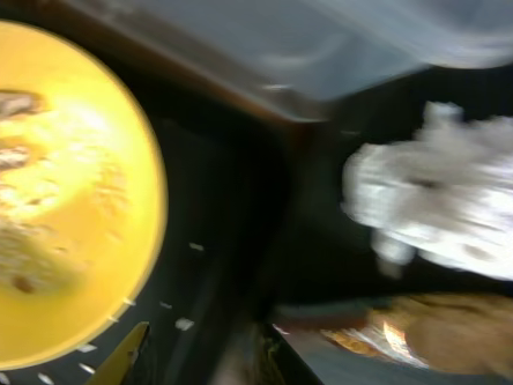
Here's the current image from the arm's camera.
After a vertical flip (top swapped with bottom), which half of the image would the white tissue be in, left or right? Right.
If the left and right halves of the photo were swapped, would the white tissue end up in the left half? Yes.
